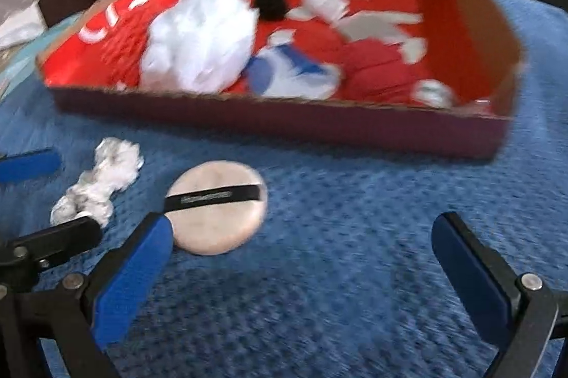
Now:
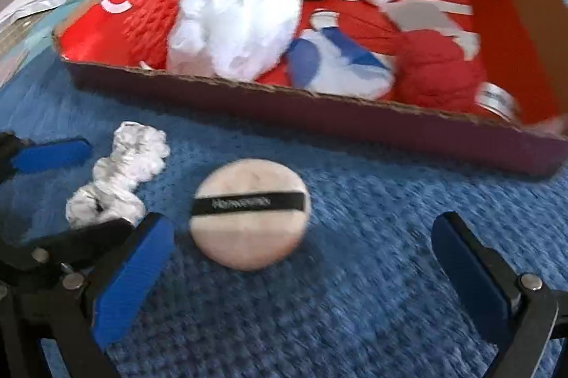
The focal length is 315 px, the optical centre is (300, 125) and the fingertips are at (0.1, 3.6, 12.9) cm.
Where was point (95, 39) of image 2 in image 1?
[75, 65]
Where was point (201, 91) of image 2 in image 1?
[168, 104]
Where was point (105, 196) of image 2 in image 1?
[79, 200]
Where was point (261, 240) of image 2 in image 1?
[224, 228]
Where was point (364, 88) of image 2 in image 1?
[312, 93]
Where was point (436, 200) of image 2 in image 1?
[382, 186]
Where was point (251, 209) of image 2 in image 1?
[215, 202]
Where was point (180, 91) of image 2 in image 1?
[151, 106]
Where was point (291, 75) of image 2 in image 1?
[249, 88]
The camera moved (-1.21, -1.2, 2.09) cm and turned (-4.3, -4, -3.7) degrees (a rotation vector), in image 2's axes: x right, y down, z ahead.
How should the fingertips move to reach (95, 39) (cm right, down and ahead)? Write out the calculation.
Same point in image 1: (75, 65)
Lens distortion: too large to triangulate
Depth: about 23.8 cm
Right of the camera: about -18.9 cm
Down from the camera: about -8.0 cm
Offset = (right, down, depth) - fingertips = (-18.9, -8.0, 23.8) - (0.1, 3.6, 12.9) = (-19.0, -11.6, 10.9) cm
Between the fingers? no
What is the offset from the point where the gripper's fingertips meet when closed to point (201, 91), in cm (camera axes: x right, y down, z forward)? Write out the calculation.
Same point in image 1: (168, 104)
Lens distortion: small
Corrected for the turn = (168, 104) rotated by (4.3, 4, 3.7) degrees = (194, 73)
Parallax in y = 73 - 91 = -18 px
Pixels from centre = 73 - 125 = -52 px
Depth = (focal length * move down - pixels from centre * move ahead) / parallax = (315 * (-1.2) - (-52) * 2.09) / (-18) = (-378 - (-108.68)) / (-18) = -269.32 / (-18) = 15.0 cm
Right of the camera = (x - centre x) * depth / focal length = (201 - 300) * 15.0 / 315 = -4.7 cm
Down from the camera = (y - centre y) * depth / focal length = (91 - 125) * 15.0 / 315 = -1.6 cm
Offset = (right, down, depth) - fingertips = (-4.7, -1.6, 15.0) - (0.1, 3.6, 12.9) = (-4.8, -5.2, 2.1) cm
Between the fingers? no
